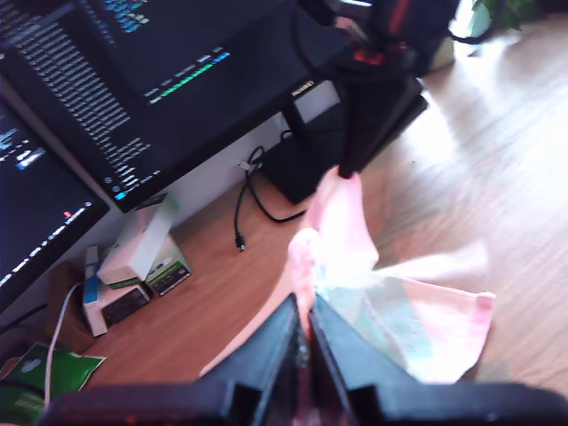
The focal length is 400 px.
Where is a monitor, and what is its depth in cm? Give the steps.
Location: (146, 86)
Opposite edges: (29, 105), (285, 105)
Span in the image = 285 - 29 = 256 px
True span ≈ 28.5 cm
Depth = focal length × true span / span in the image = 400 × 28.5 / 256 = 44.5 cm
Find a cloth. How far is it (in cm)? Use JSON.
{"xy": [430, 327], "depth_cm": 31.9}
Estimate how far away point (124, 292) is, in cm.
50.0
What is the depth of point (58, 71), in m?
0.41
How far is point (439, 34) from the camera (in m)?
0.28
